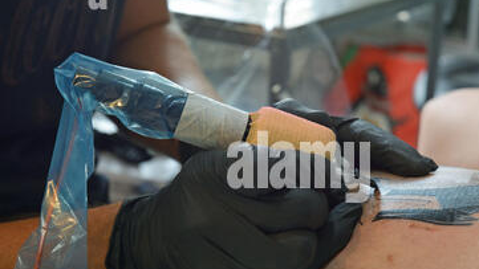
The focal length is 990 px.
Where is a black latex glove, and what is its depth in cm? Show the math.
Pixel: (220, 240)
Endpoints: (106, 259), (358, 219)
Size in pixels = sqrt((358 - 106)^2 + (259 - 219)^2) = 255 px
Physical size: about 16.9 cm
Distance = focal length * physical size / size in pixels = 990 * 16.9 / 255 = 65.6 cm
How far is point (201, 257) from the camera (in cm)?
65.2
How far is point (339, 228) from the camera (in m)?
0.704
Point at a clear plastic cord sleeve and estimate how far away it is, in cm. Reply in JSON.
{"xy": [68, 196], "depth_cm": 67.7}
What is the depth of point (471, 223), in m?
0.728
